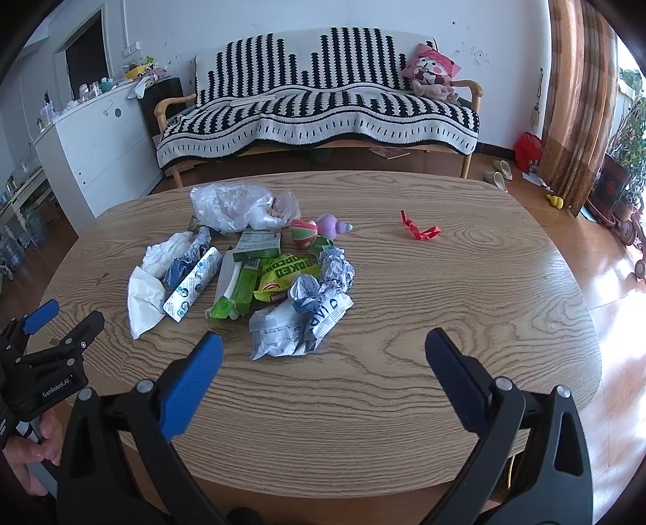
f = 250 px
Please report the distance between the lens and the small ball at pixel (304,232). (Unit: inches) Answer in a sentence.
The distance between the camera and the small ball at pixel (304,232) comes out to 12.3 in.
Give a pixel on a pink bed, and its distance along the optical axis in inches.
I don't see any pink bed in this image.
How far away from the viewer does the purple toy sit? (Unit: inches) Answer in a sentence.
The purple toy sits 12.5 in from the camera.
